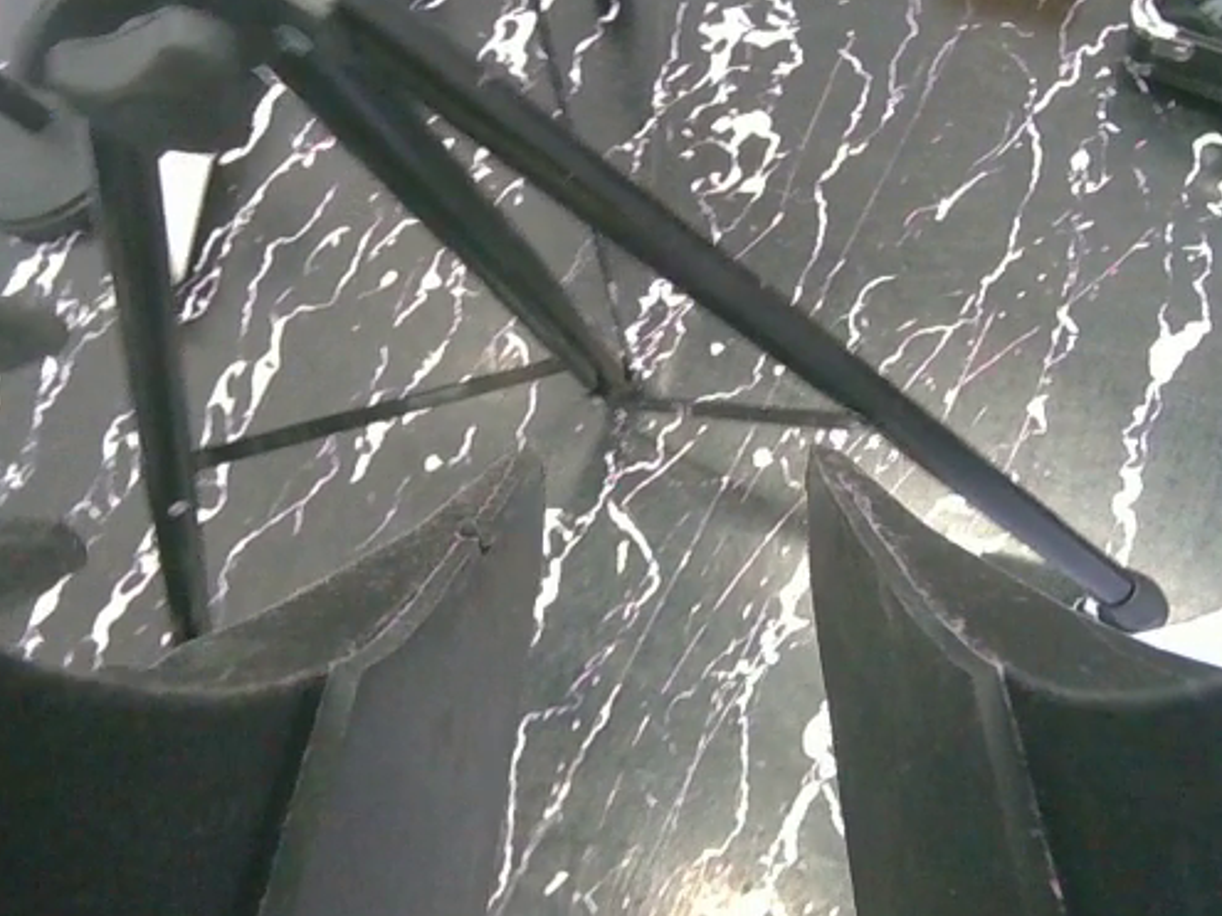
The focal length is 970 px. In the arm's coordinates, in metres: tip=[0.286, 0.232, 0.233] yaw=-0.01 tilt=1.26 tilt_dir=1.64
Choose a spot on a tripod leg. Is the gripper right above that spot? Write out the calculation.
Tripod leg: at (731, 275)
Spot straight below the gripper: (813, 625)
Offset right in the picture ≈ 0.003 m
Offset up in the picture ≈ 0.051 m
Picture right, in the arm's axes = (cos(yaw), sin(yaw)) = (cos(-0.01), sin(-0.01)) = (1.000, -0.010)
Picture up, in the arm's axes = (-sin(yaw), cos(yaw)) = (0.010, 1.000)
Move = offset right · picture right + offset up · picture up = 0.003 · (1.000, -0.010) + 0.051 · (0.010, 1.000) = (0.004, 0.051) m
New position = tip + move = (0.286, 0.232) + (0.004, 0.051) = (0.290, 0.283) m
Distance to move = √(0.004² + 0.051²) = 0.051 m
Lined up (within 0.02 m)? 0.051 ≥ 0.02, so no
